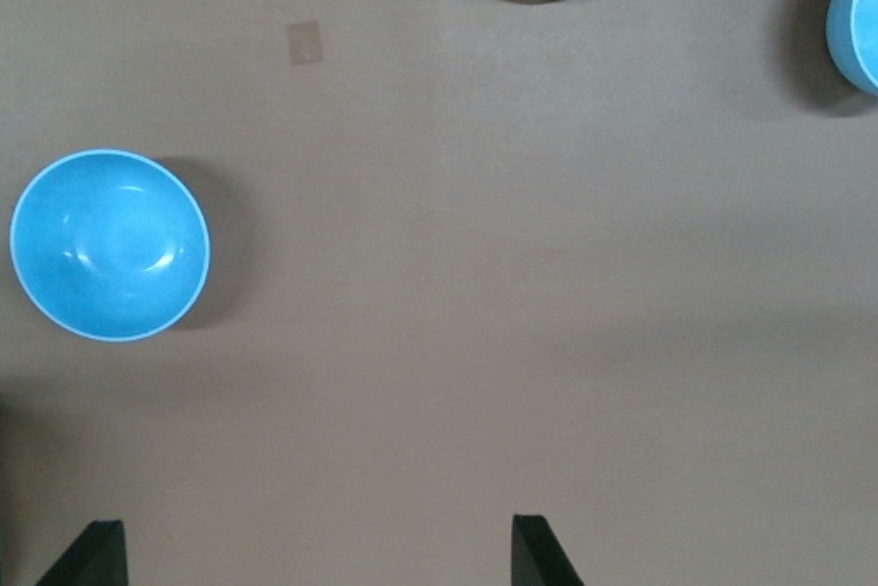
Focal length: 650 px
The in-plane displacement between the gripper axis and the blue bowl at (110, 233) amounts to 0.182 m to the left and 0.071 m up.
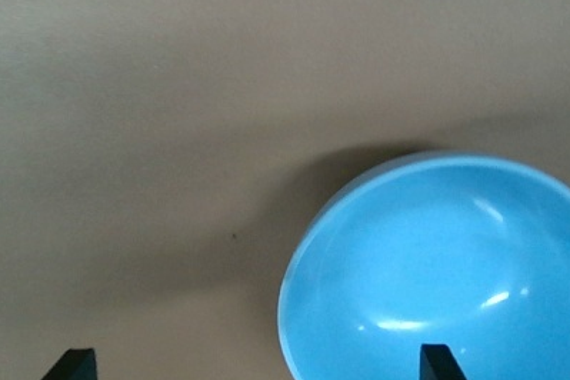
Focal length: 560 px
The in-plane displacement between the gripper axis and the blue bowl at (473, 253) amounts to 0.092 m to the right and 0.006 m up.
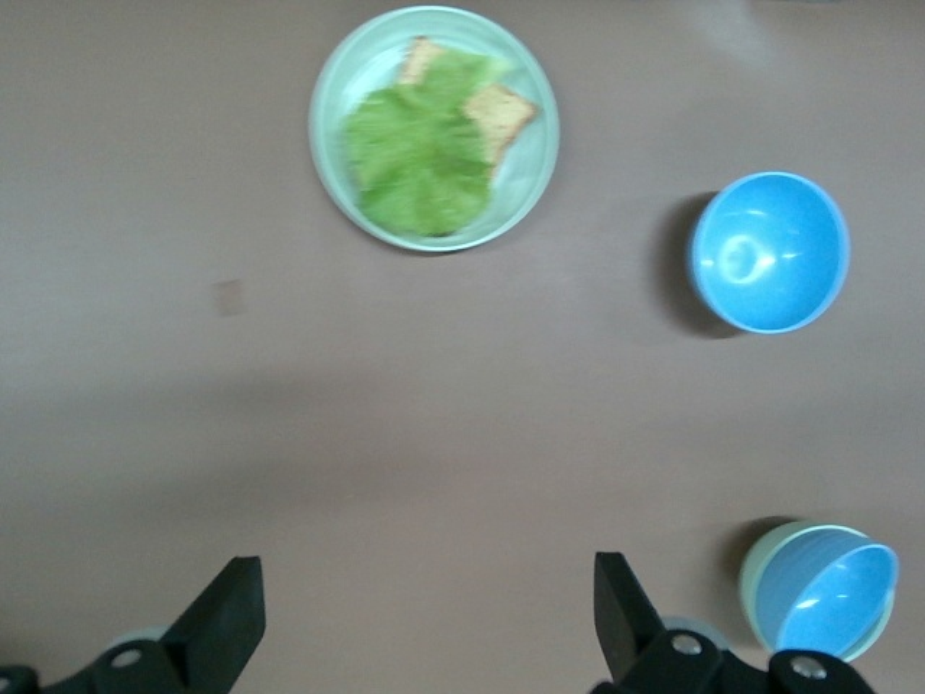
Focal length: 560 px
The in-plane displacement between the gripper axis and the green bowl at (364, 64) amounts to 0.074 m to the left and 0.273 m up.
